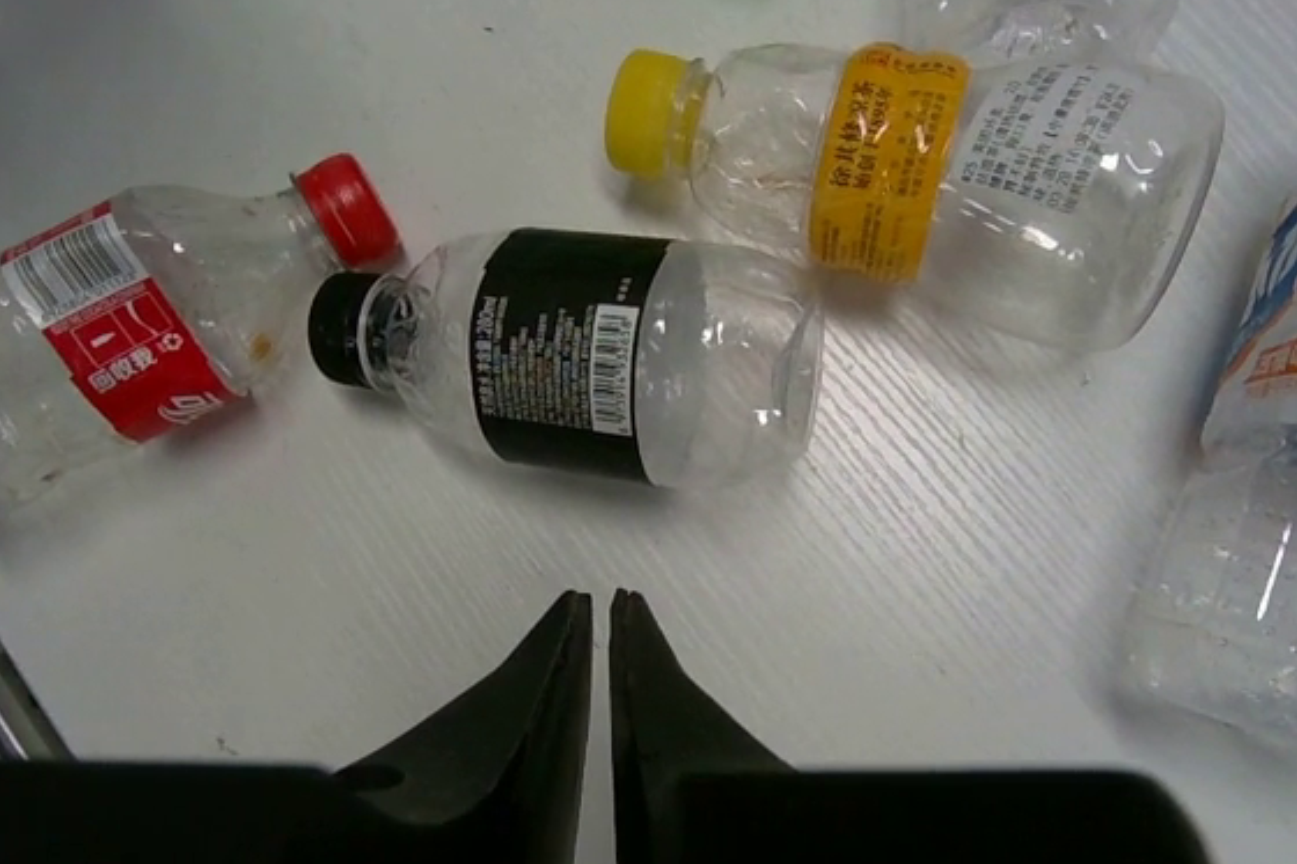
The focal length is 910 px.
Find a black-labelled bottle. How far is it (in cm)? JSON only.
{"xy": [642, 360], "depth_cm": 20.2}
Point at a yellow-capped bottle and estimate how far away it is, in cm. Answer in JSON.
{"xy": [1022, 188], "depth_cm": 20.0}
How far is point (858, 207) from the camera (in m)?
0.217
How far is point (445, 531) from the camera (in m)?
0.274
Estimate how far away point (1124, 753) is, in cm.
24.8
